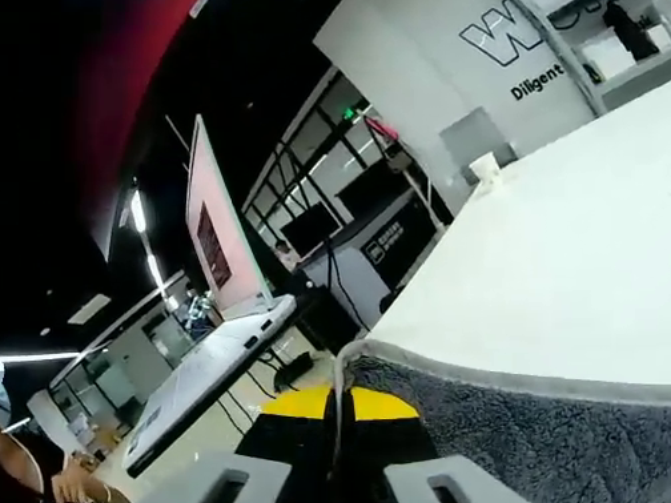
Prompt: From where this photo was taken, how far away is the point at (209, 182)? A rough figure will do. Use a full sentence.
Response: The camera sees the point at (209, 182) at a depth of 32cm.

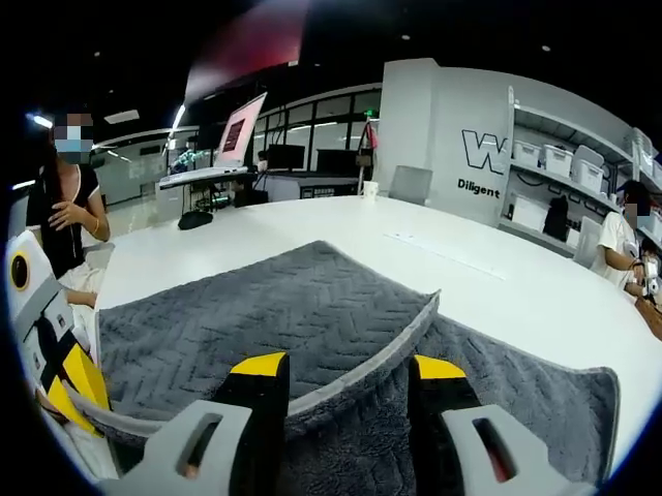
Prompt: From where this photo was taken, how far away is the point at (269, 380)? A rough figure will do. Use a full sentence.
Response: The camera sees the point at (269, 380) at a depth of 7cm.

